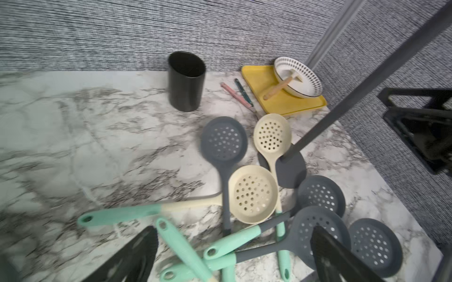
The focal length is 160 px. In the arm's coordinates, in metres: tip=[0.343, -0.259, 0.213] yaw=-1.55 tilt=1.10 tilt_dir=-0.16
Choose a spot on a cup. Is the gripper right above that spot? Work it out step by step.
Cup: at (187, 67)
Where the gripper would land: (193, 248)
Offset right in the image: about -0.061 m
Offset up in the image: about 0.327 m
Image right, in the arm's axes = (cos(yaw), sin(yaw)) = (cos(-1.55), sin(-1.55)) = (0.021, -1.000)
Image up, in the arm's axes = (-sin(yaw), cos(yaw)) = (1.000, 0.021)
Move = offset right * image right + offset up * image up = -0.061 * (0.021, -1.000) + 0.327 * (1.000, 0.021) = (0.326, 0.068) m
New position = tip + move = (0.343, -0.259) + (0.326, 0.068) = (0.669, -0.191) m
Distance to move = sqrt(0.326^2 + 0.068^2) = 0.333 m
Lined up (within 0.02 m)? 0.333 >= 0.02, so no
